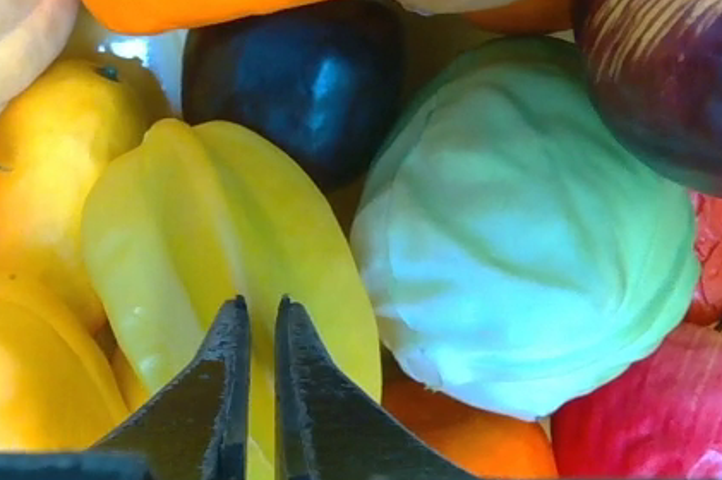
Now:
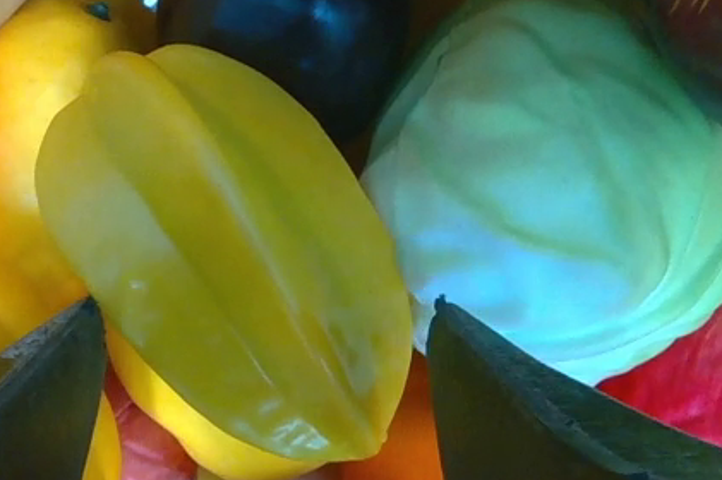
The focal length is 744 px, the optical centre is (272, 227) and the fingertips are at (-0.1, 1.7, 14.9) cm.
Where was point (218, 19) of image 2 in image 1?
[237, 83]
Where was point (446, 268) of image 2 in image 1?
[434, 295]
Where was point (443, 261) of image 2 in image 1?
[431, 289]
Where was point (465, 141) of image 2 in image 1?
[453, 185]
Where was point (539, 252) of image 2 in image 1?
[517, 282]
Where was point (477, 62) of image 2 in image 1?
[462, 118]
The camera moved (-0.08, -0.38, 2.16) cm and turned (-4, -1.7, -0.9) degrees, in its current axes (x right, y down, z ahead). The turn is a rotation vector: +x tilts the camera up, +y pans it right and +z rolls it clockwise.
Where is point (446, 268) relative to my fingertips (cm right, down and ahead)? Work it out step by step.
Match in image 1: (434, 295)
Lens distortion: small
With the camera's turn undone = (434, 295) rotated by (4, 1.7, 0.9) degrees = (456, 246)
Parallax in y = 246 - 268 = -22 px
Pixels from centre = 246 - 227 = 19 px
Depth = (focal length * move down - pixels from centre * move ahead) / parallax = (744 * (-0.38) - 19 * 2.16) / (-22) = (-282.72 - 41.04) / (-22) = -323.76 / (-22) = 14.7 cm
Right of the camera = (x - centre x) * depth / focal length = (446 - 272) * 14.7 / 744 = 3.4 cm
Down from the camera = (y - centre y) * depth / focal length = (268 - 227) * 14.7 / 744 = 0.8 cm
From the fingertips = (right, down, depth) - fingertips = (3.4, 0.8, 14.7) - (-0.1, 1.7, 14.9) = (3.5, -0.9, -0.2) cm
Would closing now pinch that exact spot? maybe
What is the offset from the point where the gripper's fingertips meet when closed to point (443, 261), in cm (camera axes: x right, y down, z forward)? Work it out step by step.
Match in image 1: (431, 289)
Lens distortion: small
With the camera's turn undone = (431, 289) rotated by (4, 1.7, 0.9) degrees = (453, 240)
Parallax in y = 240 - 261 = -21 px
Pixels from centre = 240 - 227 = 13 px
Depth = (focal length * move down - pixels from centre * move ahead) / parallax = (744 * (-0.38) - 13 * 2.16) / (-21) = (-282.72 - 28.08) / (-21) = -310.8 / (-21) = 14.8 cm
Right of the camera = (x - centre x) * depth / focal length = (443 - 272) * 14.8 / 744 = 3.4 cm
Down from the camera = (y - centre y) * depth / focal length = (261 - 227) * 14.8 / 744 = 0.7 cm
From the fingertips = (right, down, depth) - fingertips = (3.4, 0.7, 14.8) - (-0.1, 1.7, 14.9) = (3.5, -1.0, -0.1) cm
Would closing now pinch that exact spot? maybe
